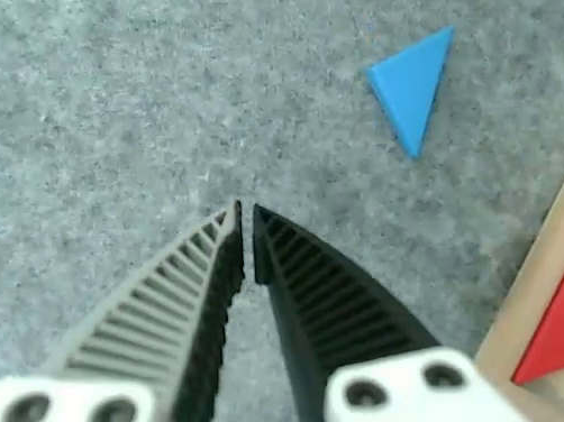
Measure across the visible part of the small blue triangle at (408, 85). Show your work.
Physical size ~ 2.6 cm
Edges: (365, 73), (436, 93)
Size in the image = sqrt((436 - 365)**2 + (93 - 73)**2) = 74 px
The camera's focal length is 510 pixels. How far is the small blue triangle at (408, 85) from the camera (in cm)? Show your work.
Depth = focal length * physical size / size in the image = 510 * 2.6 / 74 = 17.9 cm
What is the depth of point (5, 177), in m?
0.172
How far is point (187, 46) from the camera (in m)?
0.178
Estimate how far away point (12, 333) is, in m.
0.168
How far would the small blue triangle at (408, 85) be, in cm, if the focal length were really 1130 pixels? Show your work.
Depth = focal length * physical size / size in the image = 1130 * 2.6 / 74 = 39.7 cm
